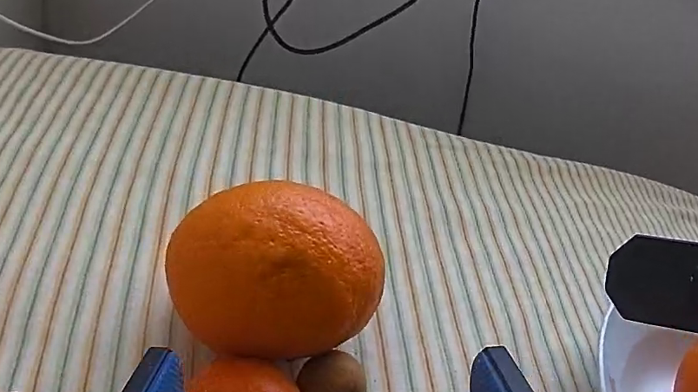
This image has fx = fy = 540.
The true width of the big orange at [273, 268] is 7 cm.
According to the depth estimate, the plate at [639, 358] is 22 cm from the camera.
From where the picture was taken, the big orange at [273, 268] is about 15 cm away.
